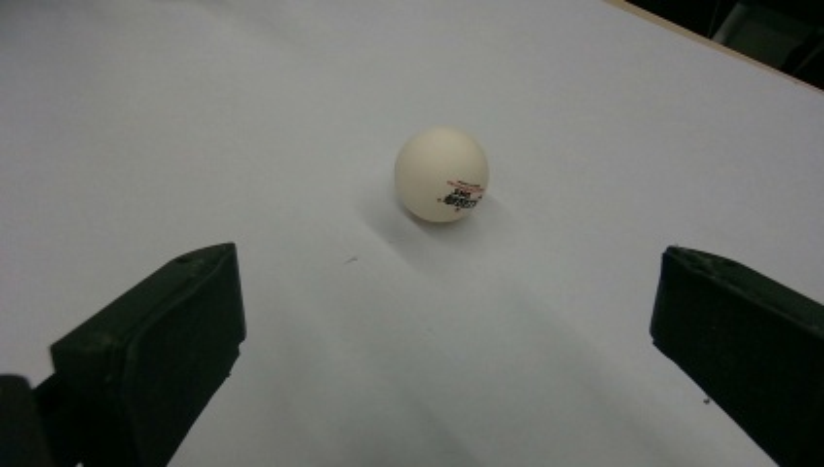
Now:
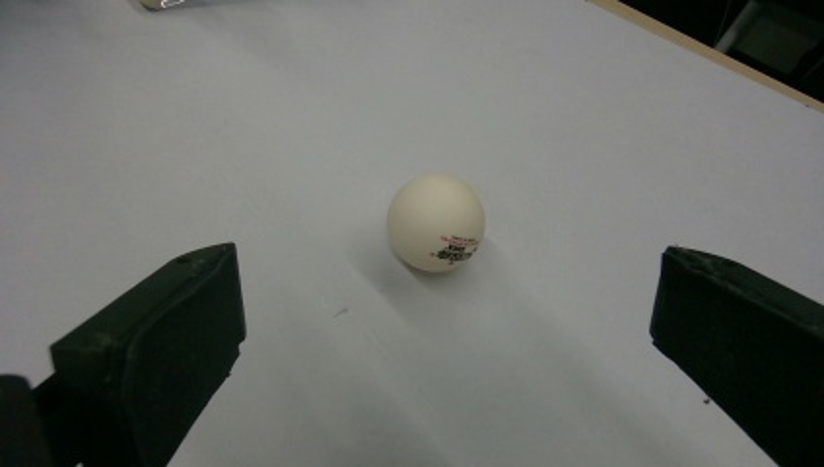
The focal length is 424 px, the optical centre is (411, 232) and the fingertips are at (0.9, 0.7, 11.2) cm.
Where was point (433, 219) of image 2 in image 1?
[439, 166]
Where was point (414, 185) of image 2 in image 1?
[420, 137]
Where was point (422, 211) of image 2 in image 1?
[428, 159]
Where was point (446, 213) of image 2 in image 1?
[451, 160]
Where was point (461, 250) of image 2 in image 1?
[467, 195]
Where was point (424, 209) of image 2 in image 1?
[430, 157]
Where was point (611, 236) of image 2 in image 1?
[611, 202]
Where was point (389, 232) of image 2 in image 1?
[396, 186]
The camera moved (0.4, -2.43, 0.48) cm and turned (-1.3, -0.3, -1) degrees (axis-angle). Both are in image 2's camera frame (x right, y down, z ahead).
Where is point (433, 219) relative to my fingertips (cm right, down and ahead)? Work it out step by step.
Match in image 1: (439, 166)
Lens distortion: small
With the camera's turn undone = (439, 166) rotated by (1.3, 0.3, 1) degrees = (443, 157)
Disparity in y = 157 - 219 = -62 px
Pixels from centre = 157 - 232 = -75 px
Depth = (focal length * move down - pixels from centre * move ahead) / disparity = (424 * (-2.43) - (-75) * 0.48) / (-62) = (-1030.32 - (-36)) / (-62) = -994.32 / (-62) = 16.0 cm
Right of the camera = (x - centre x) * depth / focal length = (433 - 411) * 16.0 / 424 = 0.8 cm
Down from the camera = (y - centre y) * depth / focal length = (219 - 232) * 16.0 / 424 = -0.5 cm
From the fingertips = (right, down, depth) - fingertips = (0.8, -0.5, 16.0) - (0.9, 0.7, 11.2) = (-0.1, -1.2, 4.8) cm
Between the fingers? no
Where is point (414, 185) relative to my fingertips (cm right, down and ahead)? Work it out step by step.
Match in image 1: (420, 137)
Lens distortion: small
With the camera's turn undone = (420, 137) rotated by (1.3, 0.3, 1) degrees = (424, 127)
Disparity in y = 127 - 185 = -58 px
Pixels from centre = 127 - 232 = -105 px
Depth = (focal length * move down - pixels from centre * move ahead) / disparity = (424 * (-2.43) - (-105) * 0.48) / (-58) = (-1030.32 - (-50.4)) / (-58) = -979.92 / (-58) = 16.9 cm
Right of the camera = (x - centre x) * depth / focal length = (414 - 411) * 16.9 / 424 = 0.1 cm
Down from the camera = (y - centre y) * depth / focal length = (185 - 232) * 16.9 / 424 = -1.9 cm
From the fingertips = (right, down, depth) - fingertips = (0.1, -1.9, 16.9) - (0.9, 0.7, 11.2) = (-0.8, -2.6, 5.7) cm
Between the fingers? no
